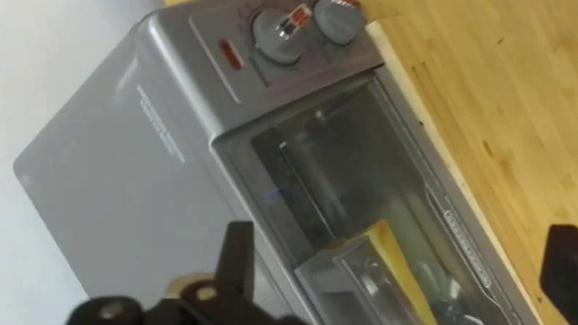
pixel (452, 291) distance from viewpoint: 437mm
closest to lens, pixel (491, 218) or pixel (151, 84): pixel (151, 84)
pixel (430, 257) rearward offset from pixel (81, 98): 96mm
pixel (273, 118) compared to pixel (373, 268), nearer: pixel (373, 268)
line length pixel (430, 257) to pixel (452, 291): 33mm
